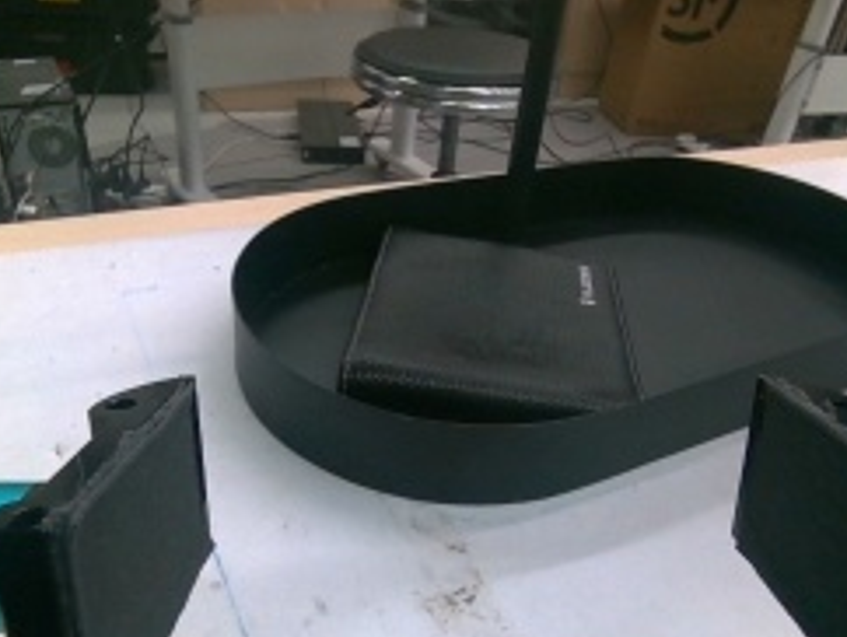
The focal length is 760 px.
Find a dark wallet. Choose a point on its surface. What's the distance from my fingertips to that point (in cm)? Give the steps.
Where the fingertips would meet: at (471, 467), depth ≈ 11.4 cm
Dark wallet: at (488, 320), depth ≈ 27.0 cm
Ahead = object depth - fingertip depth = 27.0 - 11.4 = 15.6 cm
Right of the fingertips ≈ 1.9 cm
Down from the fingertips ≈ -4.2 cm
Straight-line distance = √(ahead² + right² + down²) = √(15.6² + 1.9² + (-4.2)²) = 16.3 cm
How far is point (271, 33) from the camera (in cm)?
159.0
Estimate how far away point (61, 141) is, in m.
1.367
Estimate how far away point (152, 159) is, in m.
1.860
